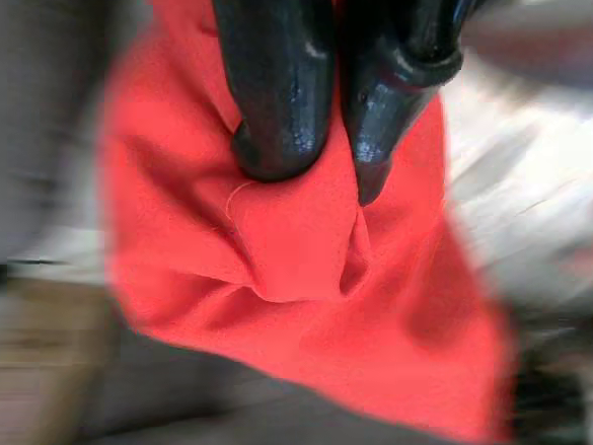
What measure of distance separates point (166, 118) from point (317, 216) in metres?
0.06

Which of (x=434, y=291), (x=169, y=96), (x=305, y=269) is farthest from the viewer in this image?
(x=434, y=291)

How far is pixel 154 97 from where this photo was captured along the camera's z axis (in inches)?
4.12

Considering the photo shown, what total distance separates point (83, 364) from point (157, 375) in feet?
0.48

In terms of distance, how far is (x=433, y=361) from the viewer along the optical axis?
141 mm

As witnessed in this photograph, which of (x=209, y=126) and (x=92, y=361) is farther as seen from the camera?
(x=92, y=361)

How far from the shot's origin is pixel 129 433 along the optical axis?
787 millimetres

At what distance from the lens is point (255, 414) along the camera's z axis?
32.77 inches

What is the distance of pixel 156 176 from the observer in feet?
0.35

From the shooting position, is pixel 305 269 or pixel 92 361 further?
pixel 92 361

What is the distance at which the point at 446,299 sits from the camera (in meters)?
0.15

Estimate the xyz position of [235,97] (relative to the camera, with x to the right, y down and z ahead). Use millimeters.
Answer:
(-9, -19, 62)

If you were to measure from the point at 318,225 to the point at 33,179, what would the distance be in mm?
285

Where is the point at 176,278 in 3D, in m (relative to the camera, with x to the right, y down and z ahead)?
(-0.034, 0.016, 0.114)

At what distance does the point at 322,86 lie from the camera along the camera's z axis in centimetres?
5.8

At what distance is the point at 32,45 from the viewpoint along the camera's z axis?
0.24 meters

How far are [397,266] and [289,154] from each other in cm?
8.5

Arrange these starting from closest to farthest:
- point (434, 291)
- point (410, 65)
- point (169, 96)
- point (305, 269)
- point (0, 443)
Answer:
point (410, 65) → point (305, 269) → point (169, 96) → point (434, 291) → point (0, 443)

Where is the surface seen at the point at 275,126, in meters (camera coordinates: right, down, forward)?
(-0.003, -0.015, 0.061)

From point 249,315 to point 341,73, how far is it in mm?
75

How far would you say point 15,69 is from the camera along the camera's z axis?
24.0 cm

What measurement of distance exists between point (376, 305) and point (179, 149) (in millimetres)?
78
